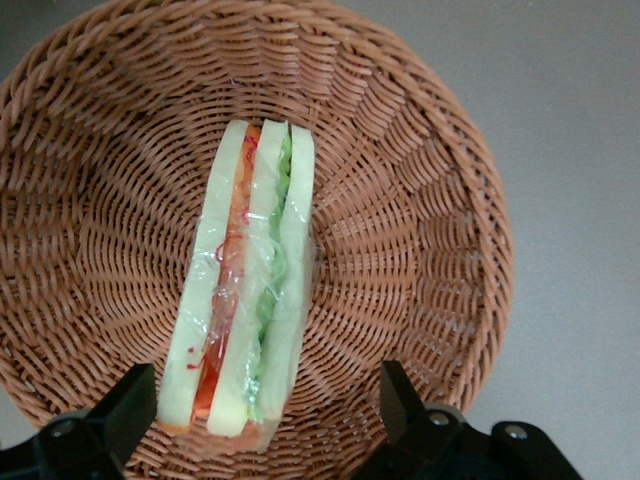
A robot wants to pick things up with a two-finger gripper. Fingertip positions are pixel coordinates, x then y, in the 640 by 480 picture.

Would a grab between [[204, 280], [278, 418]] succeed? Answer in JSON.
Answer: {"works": false, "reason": "slips"}

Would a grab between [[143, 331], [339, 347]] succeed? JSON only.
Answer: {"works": true}

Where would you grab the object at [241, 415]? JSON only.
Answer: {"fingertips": [[143, 322], [338, 336]]}

